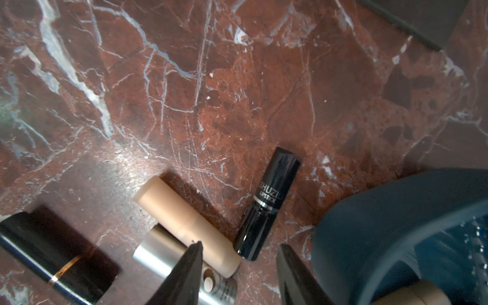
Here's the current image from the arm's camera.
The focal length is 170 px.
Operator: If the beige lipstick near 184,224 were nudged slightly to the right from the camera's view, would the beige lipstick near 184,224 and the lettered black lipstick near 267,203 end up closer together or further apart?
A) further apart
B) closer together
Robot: B) closer together
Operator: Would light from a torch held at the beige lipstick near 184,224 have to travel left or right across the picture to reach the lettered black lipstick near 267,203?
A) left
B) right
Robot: B) right
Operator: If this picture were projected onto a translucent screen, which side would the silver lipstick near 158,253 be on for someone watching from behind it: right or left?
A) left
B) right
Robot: B) right
